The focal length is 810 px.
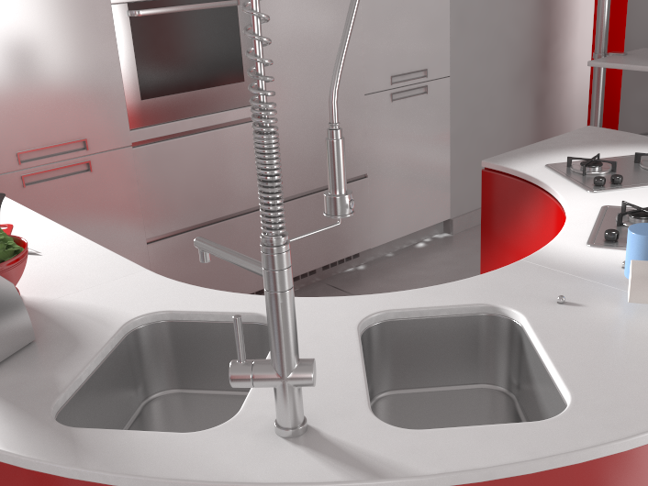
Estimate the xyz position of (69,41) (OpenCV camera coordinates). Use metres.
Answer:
(-0.88, -0.69, 2.85)

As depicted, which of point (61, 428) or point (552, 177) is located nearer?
point (61, 428)

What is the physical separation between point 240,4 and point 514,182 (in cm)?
143

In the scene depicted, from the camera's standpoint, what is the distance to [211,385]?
5.51 feet

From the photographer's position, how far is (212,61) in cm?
324

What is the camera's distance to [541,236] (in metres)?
2.37

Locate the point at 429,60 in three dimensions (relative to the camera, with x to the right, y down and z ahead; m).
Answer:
(0.52, -0.91, 4.03)

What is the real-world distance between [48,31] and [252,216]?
45.1 inches

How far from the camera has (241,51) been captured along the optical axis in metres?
3.31

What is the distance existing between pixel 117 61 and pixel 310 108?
934mm

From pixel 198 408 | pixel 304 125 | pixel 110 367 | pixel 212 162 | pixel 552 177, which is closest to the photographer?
pixel 110 367

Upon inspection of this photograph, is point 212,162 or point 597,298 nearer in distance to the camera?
point 597,298

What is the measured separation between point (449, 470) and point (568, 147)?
70.5 inches

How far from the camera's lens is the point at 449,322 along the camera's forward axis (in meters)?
1.59

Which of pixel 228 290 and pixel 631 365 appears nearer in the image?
pixel 631 365

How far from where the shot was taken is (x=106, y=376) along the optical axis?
151cm

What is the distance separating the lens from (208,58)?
3.22 metres

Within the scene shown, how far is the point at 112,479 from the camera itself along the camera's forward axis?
1146 millimetres

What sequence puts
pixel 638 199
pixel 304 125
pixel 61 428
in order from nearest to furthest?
pixel 61 428
pixel 638 199
pixel 304 125

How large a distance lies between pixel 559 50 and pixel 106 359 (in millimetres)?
3901

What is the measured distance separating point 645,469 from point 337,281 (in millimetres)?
2809

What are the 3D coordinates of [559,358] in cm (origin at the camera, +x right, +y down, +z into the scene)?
(40, 20, 136)

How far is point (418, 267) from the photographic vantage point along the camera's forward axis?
159 inches
